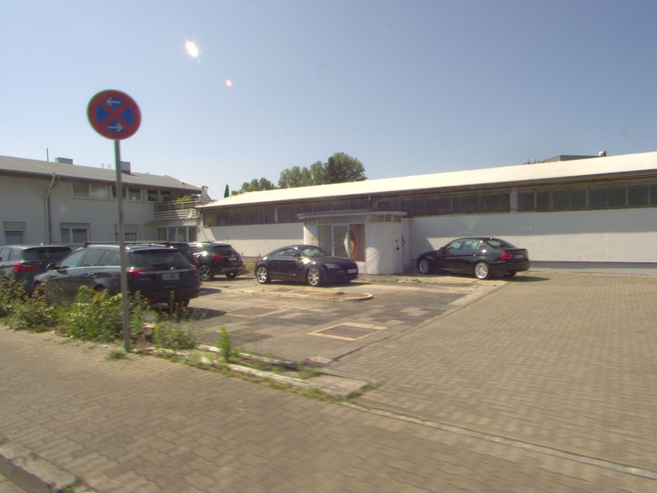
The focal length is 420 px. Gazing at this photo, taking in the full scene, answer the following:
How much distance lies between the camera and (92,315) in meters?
6.61

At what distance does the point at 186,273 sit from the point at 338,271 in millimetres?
5618

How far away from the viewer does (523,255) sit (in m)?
13.9

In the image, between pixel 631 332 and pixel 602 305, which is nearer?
pixel 631 332

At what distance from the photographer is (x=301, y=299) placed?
438 inches

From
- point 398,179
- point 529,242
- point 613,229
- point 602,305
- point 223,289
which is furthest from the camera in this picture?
point 398,179

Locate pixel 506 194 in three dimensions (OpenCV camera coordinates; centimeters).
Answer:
(734, -208, 1671)

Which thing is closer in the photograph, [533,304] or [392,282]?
[533,304]

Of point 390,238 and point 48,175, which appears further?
point 48,175

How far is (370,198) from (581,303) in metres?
11.8

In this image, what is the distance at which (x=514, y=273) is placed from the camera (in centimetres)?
1370

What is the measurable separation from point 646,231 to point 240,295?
45.7ft

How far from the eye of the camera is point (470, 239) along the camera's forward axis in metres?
17.6

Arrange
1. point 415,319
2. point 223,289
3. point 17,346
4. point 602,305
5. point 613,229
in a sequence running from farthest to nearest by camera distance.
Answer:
point 613,229 > point 223,289 > point 602,305 > point 415,319 > point 17,346

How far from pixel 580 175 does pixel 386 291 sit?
29.8 feet

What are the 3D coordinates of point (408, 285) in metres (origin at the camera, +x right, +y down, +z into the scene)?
(2.68, 1.25, 13.78)

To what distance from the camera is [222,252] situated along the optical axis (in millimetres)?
17081

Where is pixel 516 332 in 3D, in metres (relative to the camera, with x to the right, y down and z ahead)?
(3.07, 1.34, 6.54)

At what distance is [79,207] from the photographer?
27103 mm

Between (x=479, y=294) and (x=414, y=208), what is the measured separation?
8.62m

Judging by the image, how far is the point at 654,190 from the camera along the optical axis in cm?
1373

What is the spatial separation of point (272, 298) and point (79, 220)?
21114mm

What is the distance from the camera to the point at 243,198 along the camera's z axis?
28500mm
